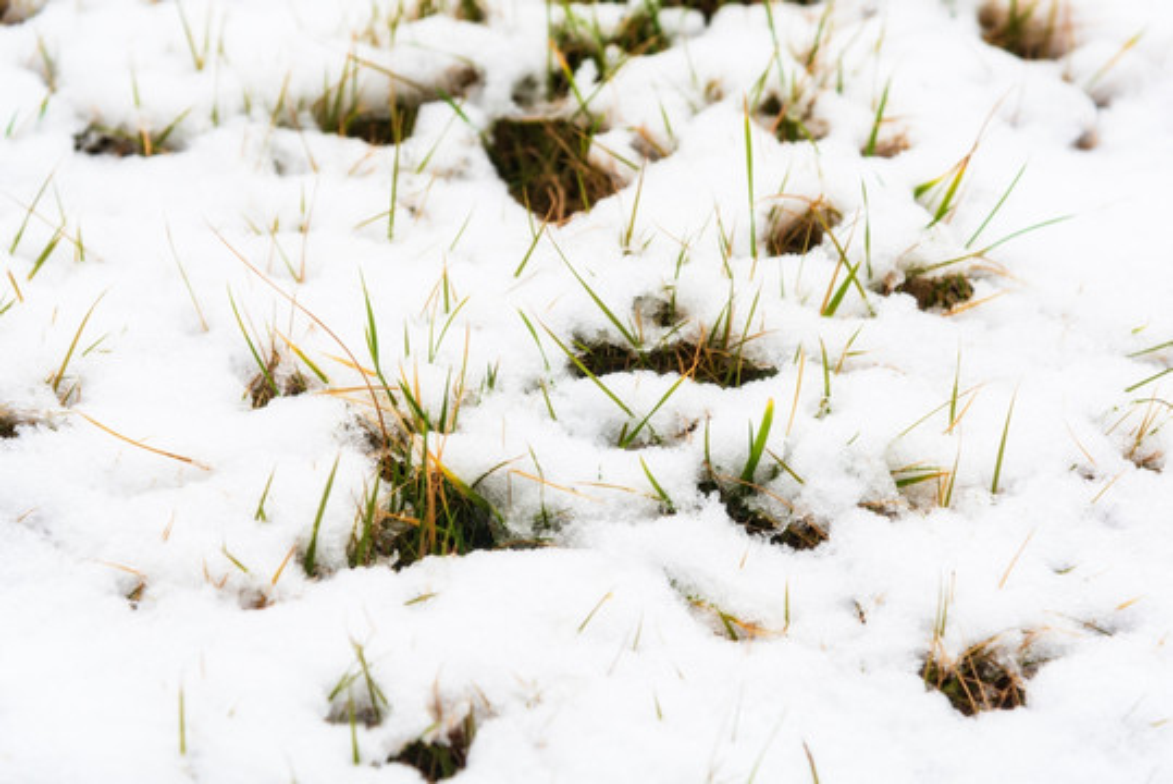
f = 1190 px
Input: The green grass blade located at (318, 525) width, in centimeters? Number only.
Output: 0.4
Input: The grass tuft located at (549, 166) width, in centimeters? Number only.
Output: 9.3
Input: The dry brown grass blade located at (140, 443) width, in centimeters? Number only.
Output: 0.3
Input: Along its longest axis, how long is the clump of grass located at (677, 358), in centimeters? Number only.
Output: 12.1
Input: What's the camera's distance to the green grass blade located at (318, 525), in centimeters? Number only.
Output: 61.2
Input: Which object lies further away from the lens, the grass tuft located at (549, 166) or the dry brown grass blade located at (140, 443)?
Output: grass tuft
